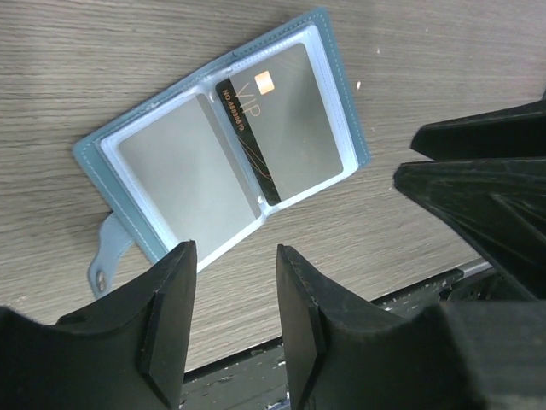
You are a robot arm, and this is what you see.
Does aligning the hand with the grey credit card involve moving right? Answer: yes
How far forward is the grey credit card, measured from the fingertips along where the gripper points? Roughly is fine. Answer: approx. 10 centimetres
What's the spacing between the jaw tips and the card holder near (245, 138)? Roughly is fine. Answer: approx. 9 centimetres
